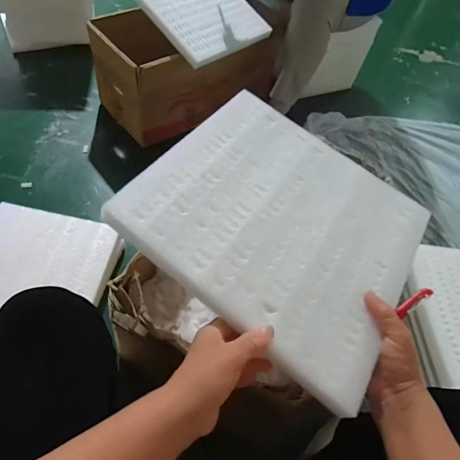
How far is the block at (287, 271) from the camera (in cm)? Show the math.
Opposite edges: (116, 192), (363, 400)
Actual size: about 43.0 cm
Apparent size = sqrt((363 - 116)^2 + (400 - 192)^2) = 323 px
Focal length: about 360 px
Distance = focal length * actual size / apparent size = 360 * 43.0 / 323 = 47.9 cm
